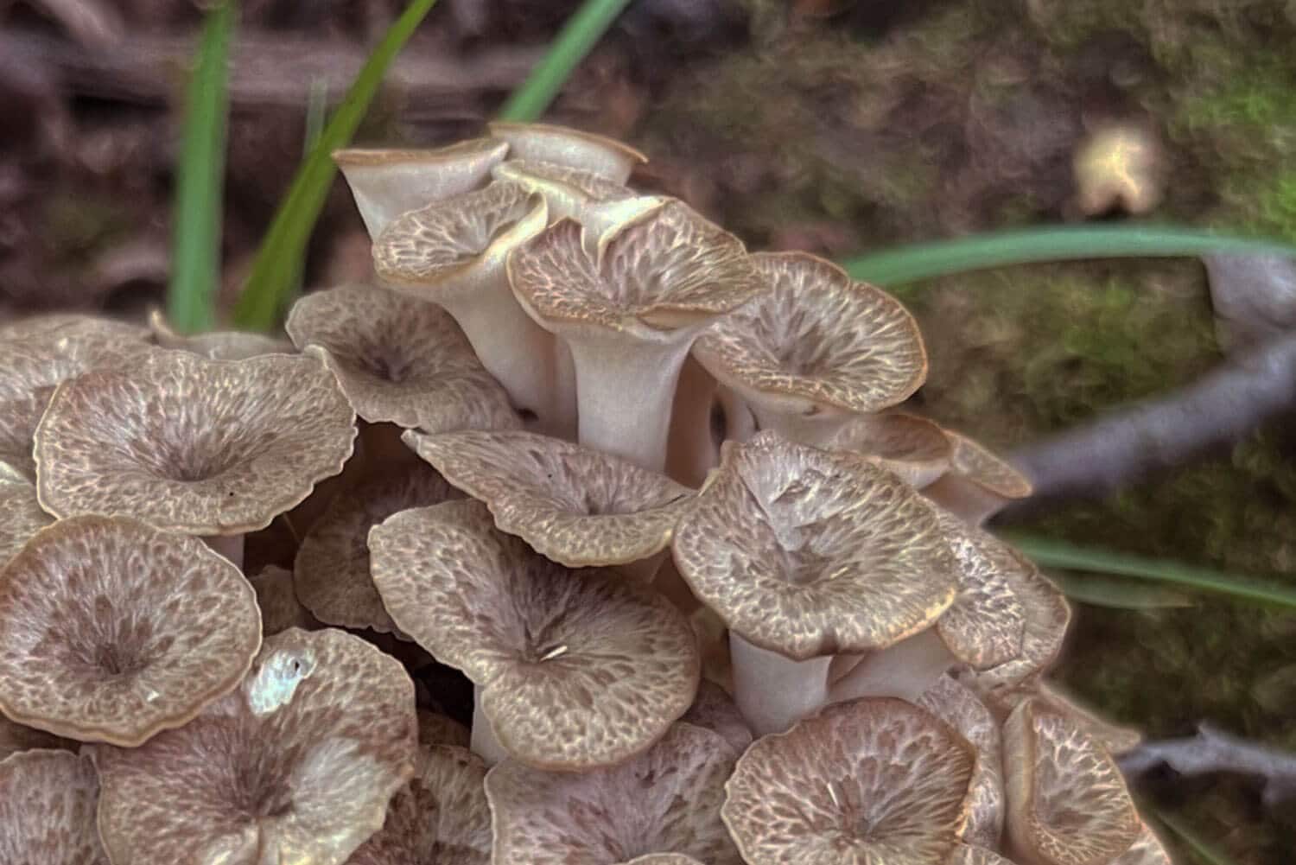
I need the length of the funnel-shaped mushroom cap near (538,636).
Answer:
51 millimetres
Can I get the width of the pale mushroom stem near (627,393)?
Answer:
16 millimetres
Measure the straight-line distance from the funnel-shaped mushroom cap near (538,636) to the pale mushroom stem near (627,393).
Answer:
42 millimetres
